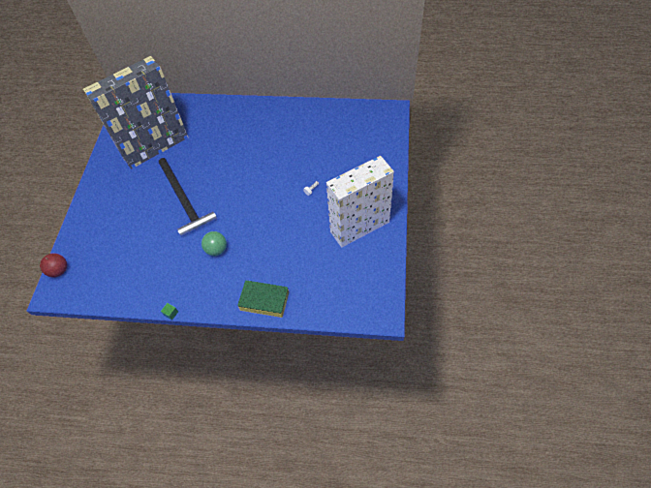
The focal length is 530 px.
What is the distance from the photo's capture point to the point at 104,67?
5.636 ft

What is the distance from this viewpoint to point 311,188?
1.525 meters

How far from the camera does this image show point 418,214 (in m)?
2.591

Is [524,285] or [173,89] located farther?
[524,285]

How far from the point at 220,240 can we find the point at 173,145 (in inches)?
17.37

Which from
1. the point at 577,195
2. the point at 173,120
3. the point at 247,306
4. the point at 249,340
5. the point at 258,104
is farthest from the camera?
the point at 577,195

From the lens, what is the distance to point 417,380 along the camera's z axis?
85.10 inches

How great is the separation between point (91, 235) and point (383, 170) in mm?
844

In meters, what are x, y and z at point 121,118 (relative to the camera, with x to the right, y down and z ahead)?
(-0.564, -0.347, 1.474)

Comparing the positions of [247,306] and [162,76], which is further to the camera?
[162,76]

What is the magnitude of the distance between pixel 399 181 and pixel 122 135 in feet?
2.639

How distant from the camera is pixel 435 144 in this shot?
2.819 meters

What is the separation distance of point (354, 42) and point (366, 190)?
1.731ft

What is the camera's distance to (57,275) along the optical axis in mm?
1406

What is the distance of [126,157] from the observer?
1.575m

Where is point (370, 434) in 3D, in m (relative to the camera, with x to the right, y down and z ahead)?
(0.178, 0.751, 2.059)

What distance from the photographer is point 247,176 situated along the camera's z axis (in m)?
1.579
